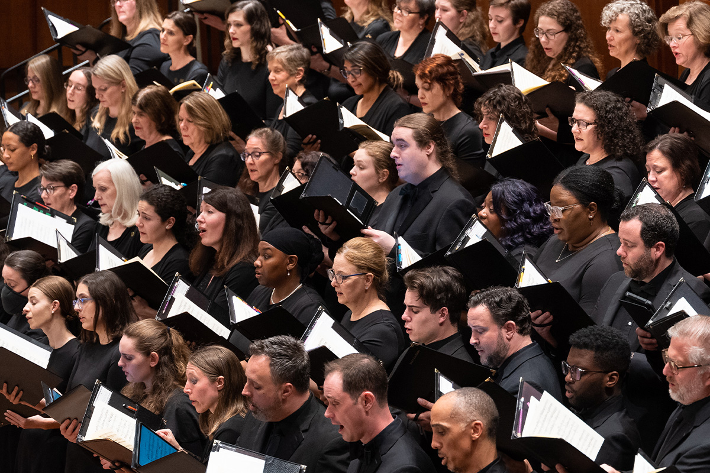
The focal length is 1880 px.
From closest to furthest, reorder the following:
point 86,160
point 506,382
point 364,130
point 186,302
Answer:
point 506,382
point 186,302
point 364,130
point 86,160

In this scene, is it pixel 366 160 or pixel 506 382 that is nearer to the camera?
pixel 506 382

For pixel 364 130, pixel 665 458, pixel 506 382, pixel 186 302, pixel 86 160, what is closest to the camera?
pixel 665 458

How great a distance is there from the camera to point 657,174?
6891mm

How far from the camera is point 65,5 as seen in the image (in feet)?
57.4

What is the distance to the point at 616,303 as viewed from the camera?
596cm

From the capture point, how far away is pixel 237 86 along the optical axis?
11406 mm

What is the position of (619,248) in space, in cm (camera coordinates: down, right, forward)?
(4, 85, 605)

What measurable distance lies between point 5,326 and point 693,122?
289 centimetres

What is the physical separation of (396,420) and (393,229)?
7.13 ft

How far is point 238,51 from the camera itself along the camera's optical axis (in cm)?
1160

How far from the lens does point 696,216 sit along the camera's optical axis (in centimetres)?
667

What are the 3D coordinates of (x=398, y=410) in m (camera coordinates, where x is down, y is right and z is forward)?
(0.56, 0.14, 6.04)

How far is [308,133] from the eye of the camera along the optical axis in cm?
916

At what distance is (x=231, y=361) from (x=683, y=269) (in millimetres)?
1626

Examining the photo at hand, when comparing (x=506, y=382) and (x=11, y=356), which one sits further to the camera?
(x=11, y=356)

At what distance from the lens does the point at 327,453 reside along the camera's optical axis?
5.84m

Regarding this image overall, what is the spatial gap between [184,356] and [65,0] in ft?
35.4

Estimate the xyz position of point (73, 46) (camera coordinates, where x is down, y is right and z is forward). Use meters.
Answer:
(-1.31, -1.94, 12.92)

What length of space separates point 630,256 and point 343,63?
14.7ft

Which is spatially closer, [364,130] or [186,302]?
[186,302]

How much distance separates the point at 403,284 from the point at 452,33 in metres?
2.51

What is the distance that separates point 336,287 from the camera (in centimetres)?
683
